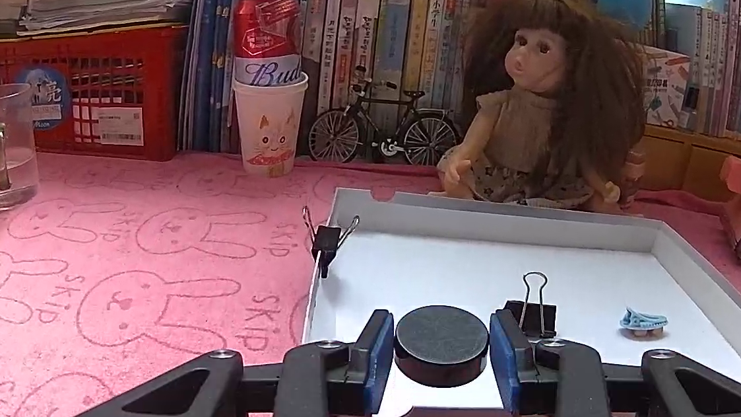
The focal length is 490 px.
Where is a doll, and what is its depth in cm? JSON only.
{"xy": [552, 74], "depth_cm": 45.6}
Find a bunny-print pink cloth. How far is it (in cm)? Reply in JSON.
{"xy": [130, 267], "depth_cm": 29.4}
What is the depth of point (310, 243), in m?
0.373
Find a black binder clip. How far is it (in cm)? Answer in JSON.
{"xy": [324, 238], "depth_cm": 31.0}
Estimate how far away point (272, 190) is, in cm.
45.2
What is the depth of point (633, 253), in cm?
44.3
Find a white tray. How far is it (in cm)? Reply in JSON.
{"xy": [416, 250], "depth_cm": 38.7}
